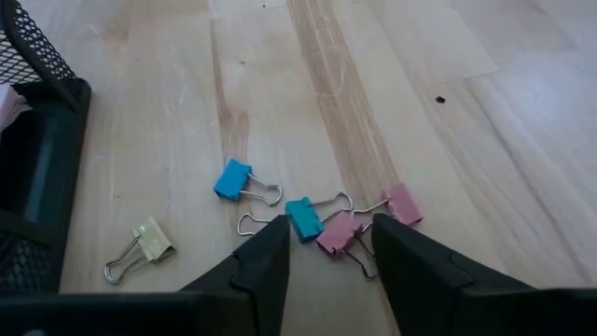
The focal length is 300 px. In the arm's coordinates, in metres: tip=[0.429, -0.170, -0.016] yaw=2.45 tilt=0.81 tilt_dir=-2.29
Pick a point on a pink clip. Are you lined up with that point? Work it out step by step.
Pink clip: at (337, 232)
Where the gripper would land if lowered straight down: (328, 224)
Error right in the image ≈ 0.002 m
Error up in the image ≈ -0.007 m
Image right, in the arm's axes = (cos(yaw), sin(yaw)) = (cos(2.45), sin(2.45)) = (-0.770, 0.638)
Image up, in the arm's axes = (-sin(yaw), cos(yaw)) = (-0.638, -0.770)
Move = error right · image right + error up · image up = 0.002 · (-0.770, 0.638) + (-0.007) · (-0.638, -0.770) = (0.003, 0.007) m
New position = tip + move = (0.429, -0.170) + (0.003, 0.007) = (0.432, -0.163) m
Distance to move = √(0.003² + 0.007²) = 0.008 m
Lined up (within 0.02 m)? 0.008 < 0.02, so yes
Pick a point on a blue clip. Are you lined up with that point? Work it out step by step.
Blue clip: at (233, 179)
Where the gripper would land if lowered straight down: (328, 224)
Error right in the image ≈ -0.034 m
Error up in the image ≈ 0.012 m
Image right, in the arm's axes = (cos(yaw), sin(yaw)) = (cos(2.45), sin(2.45)) = (-0.770, 0.638)
Image up, in the arm's axes = (-sin(yaw), cos(yaw)) = (-0.638, -0.770)
Move = error right · image right + error up · image up = -0.034 · (-0.770, 0.638) + 0.012 · (-0.638, -0.770) = (0.019, -0.031) m
New position = tip + move = (0.429, -0.170) + (0.019, -0.031) = (0.448, -0.201) m
Distance to move = √(0.019² + (-0.031)²) = 0.036 m
Lined up (within 0.02 m)? 0.036 ≥ 0.02, so no
